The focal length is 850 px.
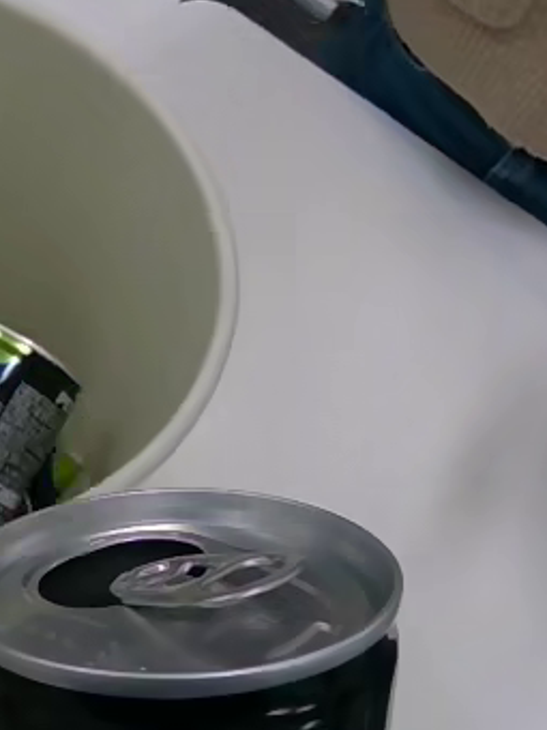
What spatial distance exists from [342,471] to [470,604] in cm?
11.3

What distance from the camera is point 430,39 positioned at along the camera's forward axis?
68.5 cm

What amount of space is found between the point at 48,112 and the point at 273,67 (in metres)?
0.432

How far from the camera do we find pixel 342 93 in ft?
2.383

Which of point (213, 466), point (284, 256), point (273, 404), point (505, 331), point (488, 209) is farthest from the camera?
point (488, 209)

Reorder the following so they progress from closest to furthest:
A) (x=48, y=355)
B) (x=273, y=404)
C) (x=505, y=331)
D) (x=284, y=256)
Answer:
(x=48, y=355)
(x=273, y=404)
(x=284, y=256)
(x=505, y=331)

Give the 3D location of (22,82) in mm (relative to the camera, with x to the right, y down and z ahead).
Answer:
(-89, -99, 306)

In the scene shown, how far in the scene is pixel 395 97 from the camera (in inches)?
28.90

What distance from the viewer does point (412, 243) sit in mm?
663

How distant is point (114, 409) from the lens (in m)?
0.329

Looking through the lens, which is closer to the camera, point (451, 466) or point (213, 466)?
point (213, 466)

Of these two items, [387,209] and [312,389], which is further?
[387,209]

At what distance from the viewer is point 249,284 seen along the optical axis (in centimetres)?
58.2

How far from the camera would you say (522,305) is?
0.672 meters

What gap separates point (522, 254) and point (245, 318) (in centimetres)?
26.0

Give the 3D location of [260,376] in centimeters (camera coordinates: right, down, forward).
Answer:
(-0.9, 0.9, 54.5)

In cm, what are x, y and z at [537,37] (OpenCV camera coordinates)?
(17.4, -21.5, 62.1)

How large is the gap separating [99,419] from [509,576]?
0.316m

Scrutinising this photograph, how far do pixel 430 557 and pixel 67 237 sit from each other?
0.308 m

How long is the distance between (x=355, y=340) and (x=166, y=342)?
31.4 centimetres

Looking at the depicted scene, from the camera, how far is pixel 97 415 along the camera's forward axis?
0.342 meters

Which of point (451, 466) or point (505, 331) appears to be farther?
point (505, 331)

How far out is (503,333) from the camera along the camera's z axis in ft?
2.128
